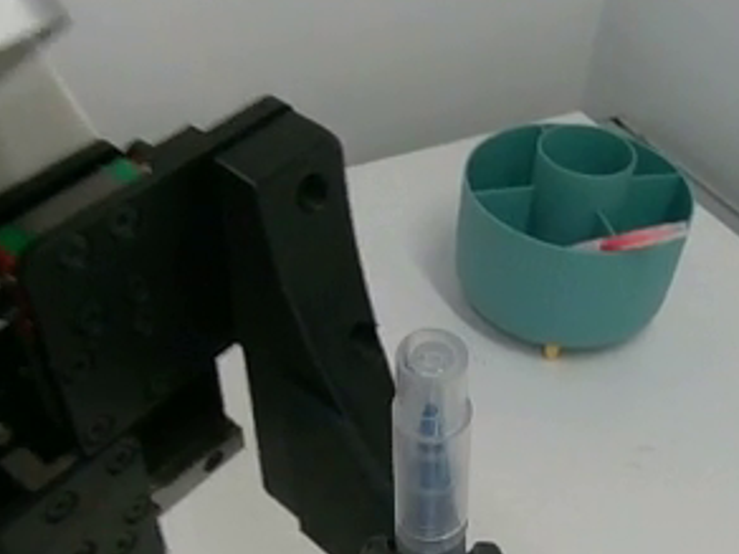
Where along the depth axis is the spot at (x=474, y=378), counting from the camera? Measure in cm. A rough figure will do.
about 63 cm
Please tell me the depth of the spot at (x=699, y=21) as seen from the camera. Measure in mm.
about 858 mm
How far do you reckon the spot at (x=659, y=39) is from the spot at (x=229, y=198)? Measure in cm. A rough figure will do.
about 80 cm
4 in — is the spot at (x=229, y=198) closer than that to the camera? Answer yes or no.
no
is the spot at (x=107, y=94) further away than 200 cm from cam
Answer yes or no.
no
